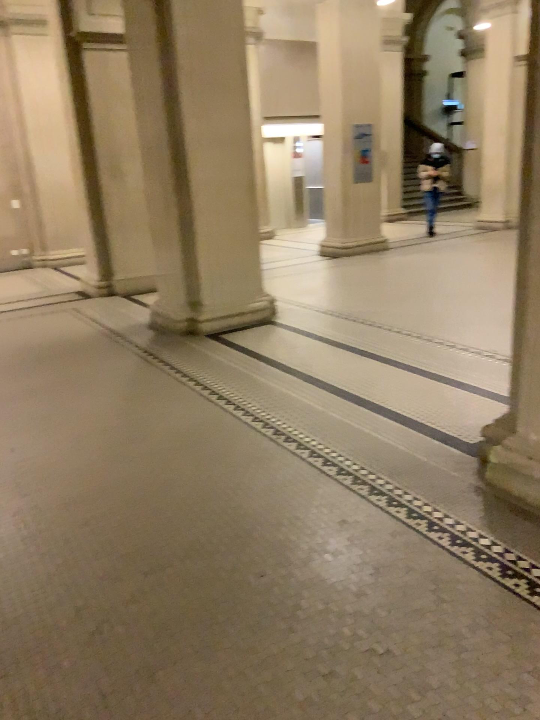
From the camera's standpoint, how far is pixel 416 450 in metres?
3.26

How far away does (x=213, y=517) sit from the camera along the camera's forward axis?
2.75 metres

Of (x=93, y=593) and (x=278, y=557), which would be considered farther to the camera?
(x=278, y=557)

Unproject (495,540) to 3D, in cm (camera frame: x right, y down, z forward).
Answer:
(92, 76, 244)

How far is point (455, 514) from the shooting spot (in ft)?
8.64

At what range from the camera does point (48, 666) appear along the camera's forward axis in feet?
6.42

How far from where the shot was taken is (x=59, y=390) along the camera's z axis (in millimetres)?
4504

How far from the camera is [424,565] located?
91.6 inches

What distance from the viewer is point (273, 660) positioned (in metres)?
1.92

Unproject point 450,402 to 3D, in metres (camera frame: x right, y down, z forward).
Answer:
(1.15, 0.32, 3.82)

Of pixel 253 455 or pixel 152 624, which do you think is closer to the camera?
pixel 152 624

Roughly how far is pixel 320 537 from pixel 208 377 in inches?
89.0

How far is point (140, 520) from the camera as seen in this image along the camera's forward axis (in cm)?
276

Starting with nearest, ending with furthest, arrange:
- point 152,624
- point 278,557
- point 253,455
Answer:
point 152,624 → point 278,557 → point 253,455

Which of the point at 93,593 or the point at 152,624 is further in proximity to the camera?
the point at 93,593

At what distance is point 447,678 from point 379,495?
3.50 feet

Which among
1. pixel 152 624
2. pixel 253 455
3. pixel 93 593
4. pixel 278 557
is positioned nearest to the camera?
pixel 152 624

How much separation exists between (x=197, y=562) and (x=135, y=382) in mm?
2365

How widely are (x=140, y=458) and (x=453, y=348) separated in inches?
105

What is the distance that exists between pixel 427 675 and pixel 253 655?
1.80 ft

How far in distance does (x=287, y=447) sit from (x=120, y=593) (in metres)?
1.35

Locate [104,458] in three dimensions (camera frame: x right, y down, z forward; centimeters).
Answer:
(-93, 60, 340)

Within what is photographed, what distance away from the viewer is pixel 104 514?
9.25ft
